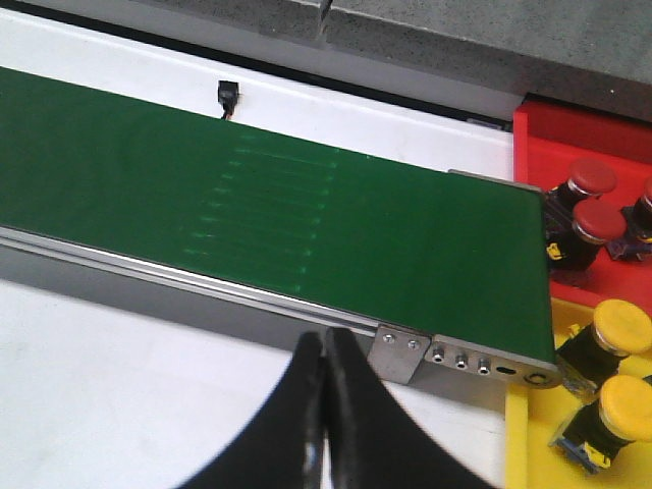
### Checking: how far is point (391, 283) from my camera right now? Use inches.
About 13 in

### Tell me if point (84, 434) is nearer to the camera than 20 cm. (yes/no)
No

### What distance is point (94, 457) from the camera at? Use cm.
About 31 cm

